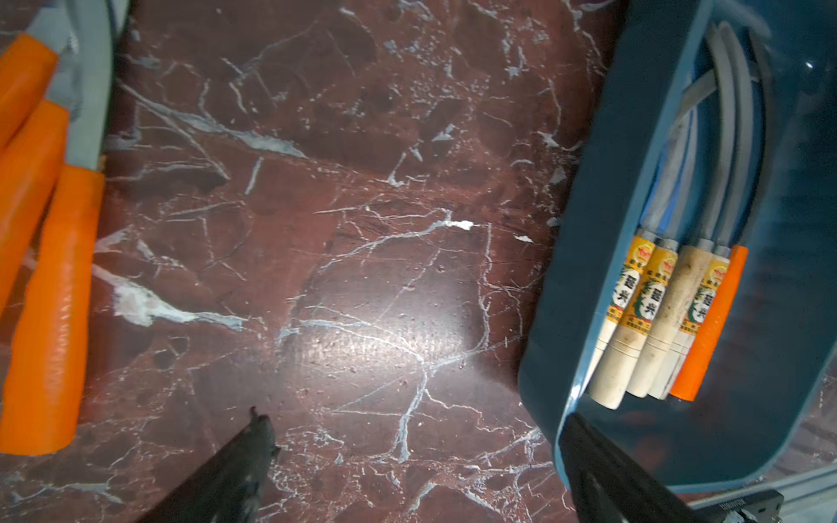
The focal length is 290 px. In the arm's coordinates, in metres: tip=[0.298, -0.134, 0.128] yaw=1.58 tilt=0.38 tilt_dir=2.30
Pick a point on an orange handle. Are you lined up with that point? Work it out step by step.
Orange handle: pixel (687, 385)
Going straight down, the gripper lands at: (370, 302)
Error right in the picture ≈ 0.290 m
Error up in the picture ≈ -0.099 m
Picture right, in the arm's axes = (cos(yaw), sin(yaw)) = (cos(1.58), sin(1.58)) = (-0.009, 1.000)
Picture up, in the arm's axes = (-sin(yaw), cos(yaw)) = (-1.000, -0.009)
Move = error right × picture right + error up × picture up = 0.290 × (-0.009, 1.000) + (-0.099) × (-1.000, -0.009) = (0.096, 0.291) m
Goal = tip + move = (0.298, -0.134) + (0.096, 0.291) = (0.394, 0.157) m
Length of the move = √(0.096² + 0.291²) = 0.306 m
Lined up (within 0.02 m)? 0.306 ≥ 0.02, so no
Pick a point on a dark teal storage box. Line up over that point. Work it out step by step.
Dark teal storage box: pixel (704, 445)
Going straight down, the gripper lands at: (370, 302)
Error right in the picture ≈ 0.288 m
Error up in the picture ≈ -0.141 m
Picture right, in the arm's axes = (cos(yaw), sin(yaw)) = (cos(1.58), sin(1.58)) = (-0.009, 1.000)
Picture up, in the arm's axes = (-sin(yaw), cos(yaw)) = (-1.000, -0.009)
Move = error right × picture right + error up × picture up = 0.288 × (-0.009, 1.000) + (-0.141) × (-1.000, -0.009) = (0.138, 0.289) m
Goal = tip + move = (0.298, -0.134) + (0.138, 0.289) = (0.436, 0.155) m
Length of the move = √(0.138² + 0.289²) = 0.320 m
Lined up before moving (within 0.02 m)? 0.320 ≥ 0.02, so no
